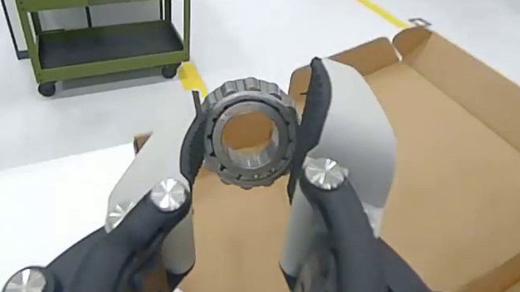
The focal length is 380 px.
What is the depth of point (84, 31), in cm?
174.5
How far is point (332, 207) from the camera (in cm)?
7.9
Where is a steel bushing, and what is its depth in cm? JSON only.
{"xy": [247, 161], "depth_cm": 12.4}
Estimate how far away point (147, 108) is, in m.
1.557
